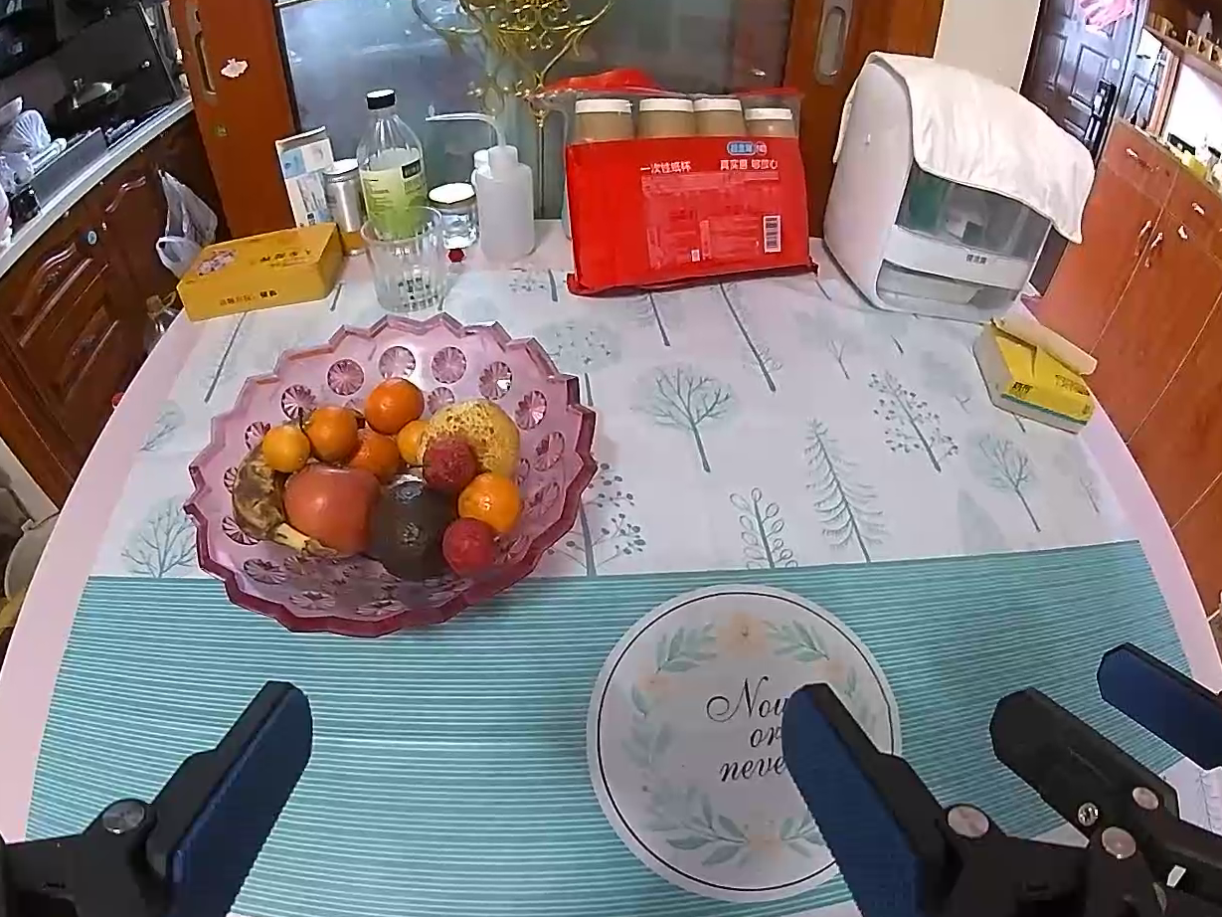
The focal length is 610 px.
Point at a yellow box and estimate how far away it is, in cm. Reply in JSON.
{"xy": [1035, 376], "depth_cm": 47.2}
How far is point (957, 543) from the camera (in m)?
0.417
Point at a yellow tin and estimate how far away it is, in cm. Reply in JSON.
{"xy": [260, 272], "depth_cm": 58.0}
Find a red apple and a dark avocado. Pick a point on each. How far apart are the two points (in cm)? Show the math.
Red apple: at (329, 507), depth ≈ 37.1 cm
Dark avocado: at (412, 535), depth ≈ 35.6 cm
Gap in the image plane ≈ 6.0 cm
Depth gap = 37.1 − 35.6 = 1.5 cm
Total distance = √(gap in the image plane² + depth gap²) = √(6.0² + 1.5²) = 6.2 cm
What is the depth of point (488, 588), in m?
0.326
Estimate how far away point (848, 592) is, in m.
0.395
